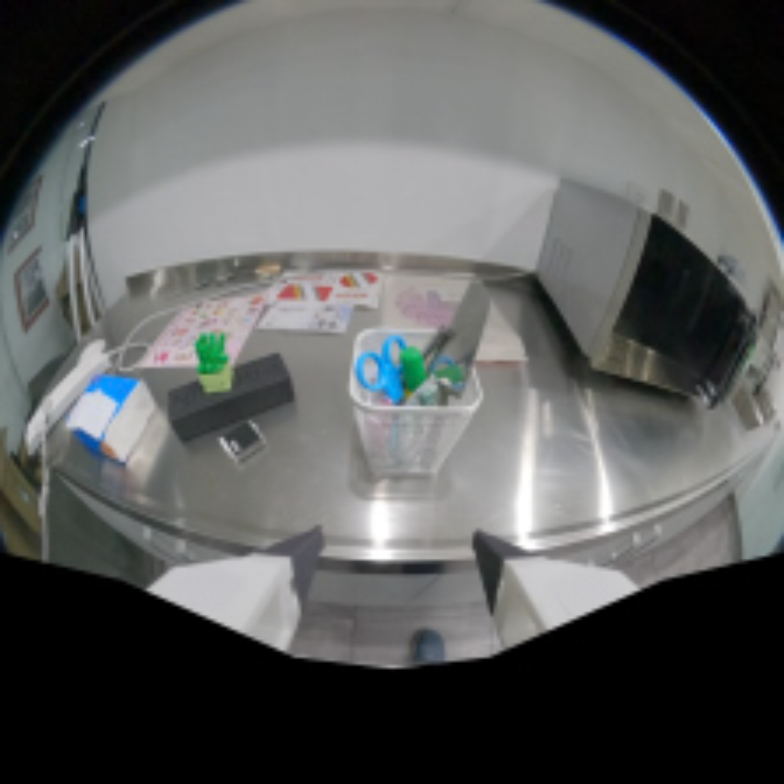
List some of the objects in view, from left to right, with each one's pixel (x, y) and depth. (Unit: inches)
1. green cactus figurine: [215, 372], 11.5 in
2. printed paper sheet: [236, 316], 19.3 in
3. small black square device: [243, 442], 11.5 in
4. black rectangular speaker: [260, 383], 12.8 in
5. printed paper sheet: [313, 316], 19.2 in
6. printed paper sheet: [323, 285], 22.7 in
7. blue scissors: [390, 383], 10.4 in
8. white mesh basket: [393, 439], 9.3 in
9. printed paper sheet: [407, 302], 21.3 in
10. gray knife: [467, 327], 10.1 in

